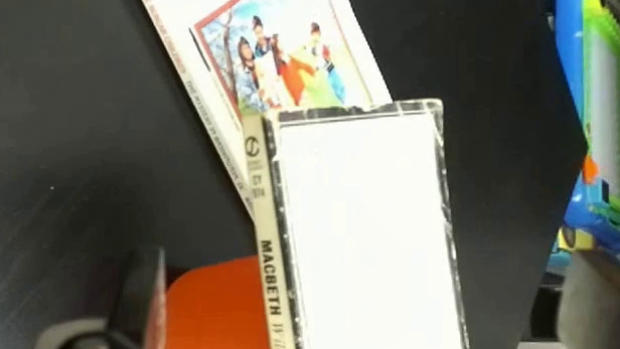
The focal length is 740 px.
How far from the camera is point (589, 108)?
937mm

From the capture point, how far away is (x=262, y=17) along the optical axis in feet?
1.235

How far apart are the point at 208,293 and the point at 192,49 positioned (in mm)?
112

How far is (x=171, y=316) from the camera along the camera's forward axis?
0.308 meters

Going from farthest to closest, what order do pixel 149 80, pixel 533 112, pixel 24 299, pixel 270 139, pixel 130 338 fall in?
pixel 533 112 → pixel 149 80 → pixel 24 299 → pixel 270 139 → pixel 130 338

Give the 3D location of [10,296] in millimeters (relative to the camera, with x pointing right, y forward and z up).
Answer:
(-111, 261, -45)

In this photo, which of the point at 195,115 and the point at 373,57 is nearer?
the point at 195,115

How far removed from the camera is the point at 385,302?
0.274 meters

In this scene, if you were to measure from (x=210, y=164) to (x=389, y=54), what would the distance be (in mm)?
193

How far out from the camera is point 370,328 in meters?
0.265

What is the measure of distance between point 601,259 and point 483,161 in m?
0.463

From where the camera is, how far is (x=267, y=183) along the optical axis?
0.233 meters

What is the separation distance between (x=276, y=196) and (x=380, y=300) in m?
0.066

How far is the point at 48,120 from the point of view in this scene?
281 mm

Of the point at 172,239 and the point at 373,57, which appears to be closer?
the point at 172,239

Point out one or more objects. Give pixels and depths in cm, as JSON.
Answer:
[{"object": "book", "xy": [373, 264], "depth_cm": 27.0}, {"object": "orange cup", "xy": [218, 336], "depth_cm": 28.7}]

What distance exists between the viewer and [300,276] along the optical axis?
0.781ft

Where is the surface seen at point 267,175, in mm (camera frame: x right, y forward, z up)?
(-14, 233, 0)
